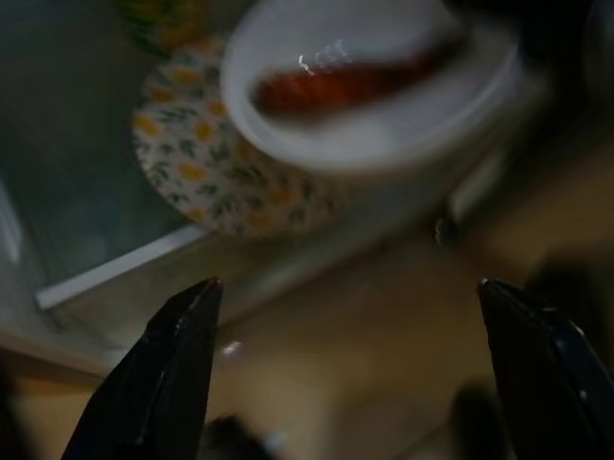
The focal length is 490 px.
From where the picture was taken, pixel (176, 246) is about 0.279 m away.
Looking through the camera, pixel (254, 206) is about 0.286 m away.
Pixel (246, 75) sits 0.268 m from the camera.
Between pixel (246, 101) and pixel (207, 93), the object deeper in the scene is pixel (207, 93).
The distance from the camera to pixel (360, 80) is 0.266 m.
